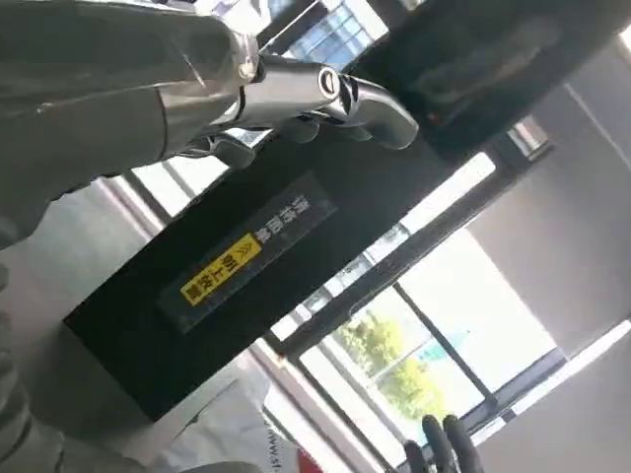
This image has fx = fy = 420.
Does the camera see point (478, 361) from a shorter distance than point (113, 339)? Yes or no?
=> no
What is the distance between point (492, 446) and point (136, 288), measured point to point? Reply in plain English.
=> roughly 292.0 cm
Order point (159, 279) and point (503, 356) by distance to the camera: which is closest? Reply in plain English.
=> Point (159, 279), it seems.
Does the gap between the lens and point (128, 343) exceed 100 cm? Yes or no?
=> no
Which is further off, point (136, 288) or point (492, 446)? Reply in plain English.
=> Point (492, 446) is the farther one.
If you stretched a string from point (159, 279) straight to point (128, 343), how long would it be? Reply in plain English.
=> Approximately 7.9 cm.
